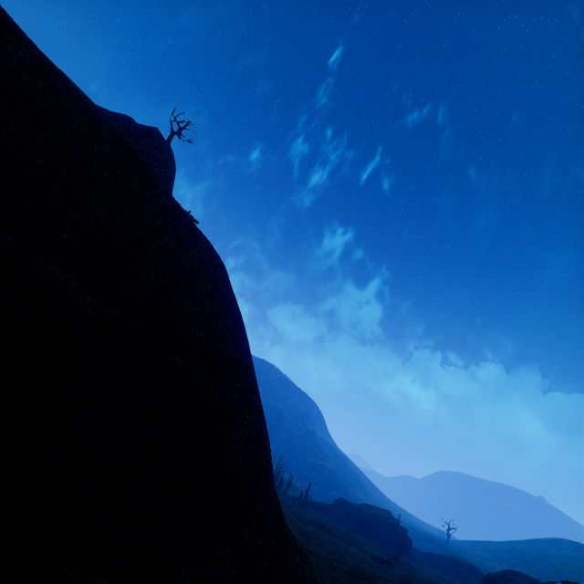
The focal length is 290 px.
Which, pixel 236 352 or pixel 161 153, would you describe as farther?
pixel 161 153

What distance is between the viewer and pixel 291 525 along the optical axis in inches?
906

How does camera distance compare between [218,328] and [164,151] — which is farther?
[164,151]

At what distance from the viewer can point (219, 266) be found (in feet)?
49.9

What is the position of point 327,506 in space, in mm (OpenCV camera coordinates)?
(6892, 42155, 57281)

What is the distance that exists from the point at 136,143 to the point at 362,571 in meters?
33.9

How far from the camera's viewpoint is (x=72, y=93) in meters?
10.2

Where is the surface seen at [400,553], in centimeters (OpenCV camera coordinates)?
(1433, 3464, 3869)

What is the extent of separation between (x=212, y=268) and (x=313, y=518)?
135 ft

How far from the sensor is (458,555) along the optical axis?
7038 centimetres

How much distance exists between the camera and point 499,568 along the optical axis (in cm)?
6969

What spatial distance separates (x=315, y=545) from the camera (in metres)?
22.3

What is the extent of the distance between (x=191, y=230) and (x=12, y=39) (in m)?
8.39

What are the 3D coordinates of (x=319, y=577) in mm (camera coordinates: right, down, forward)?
(1029, 10544, 10797)

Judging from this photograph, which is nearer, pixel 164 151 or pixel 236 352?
pixel 236 352

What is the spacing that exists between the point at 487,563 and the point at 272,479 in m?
98.7

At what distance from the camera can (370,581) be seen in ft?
63.8

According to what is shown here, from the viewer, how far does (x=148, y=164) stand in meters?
13.7

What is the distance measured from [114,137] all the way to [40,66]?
2830 mm

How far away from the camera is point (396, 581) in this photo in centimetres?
2273

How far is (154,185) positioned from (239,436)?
11.5m

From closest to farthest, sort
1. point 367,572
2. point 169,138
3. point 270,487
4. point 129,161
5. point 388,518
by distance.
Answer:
point 270,487 → point 129,161 → point 367,572 → point 169,138 → point 388,518

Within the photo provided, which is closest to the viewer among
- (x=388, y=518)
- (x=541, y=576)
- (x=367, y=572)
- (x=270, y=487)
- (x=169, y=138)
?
(x=270, y=487)
